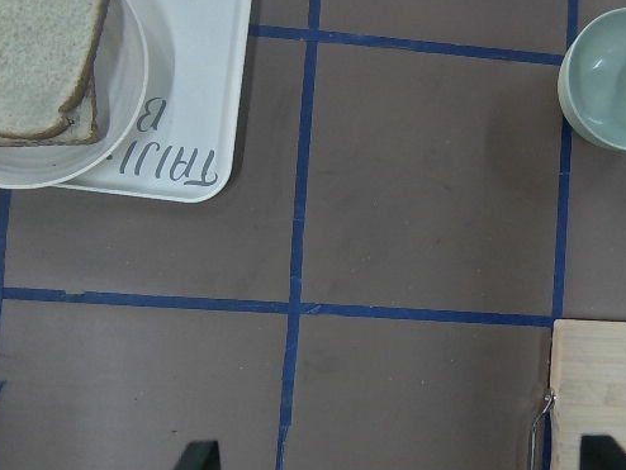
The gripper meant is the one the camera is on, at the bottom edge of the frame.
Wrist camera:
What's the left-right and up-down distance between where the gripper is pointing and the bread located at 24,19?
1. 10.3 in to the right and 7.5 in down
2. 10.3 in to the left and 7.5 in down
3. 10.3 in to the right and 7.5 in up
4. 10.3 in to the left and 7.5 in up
4
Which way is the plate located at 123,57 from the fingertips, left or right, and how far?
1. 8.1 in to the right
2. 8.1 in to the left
2
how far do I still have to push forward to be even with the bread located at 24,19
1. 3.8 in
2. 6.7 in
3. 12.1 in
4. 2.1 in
3
